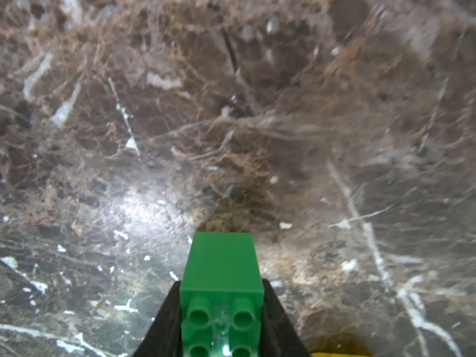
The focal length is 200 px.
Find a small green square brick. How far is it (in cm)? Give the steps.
Pixel: (221, 285)
Endpoints: (180, 294), (263, 294)
Size in the image = 263 - 180 = 83 px
Actual size ≈ 3.2 cm
Depth = focal length · actual size / size in the image = 200 · 3.2 / 83 = 7.7 cm
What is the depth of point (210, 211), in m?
0.11
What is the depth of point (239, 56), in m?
0.09
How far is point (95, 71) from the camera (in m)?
0.09
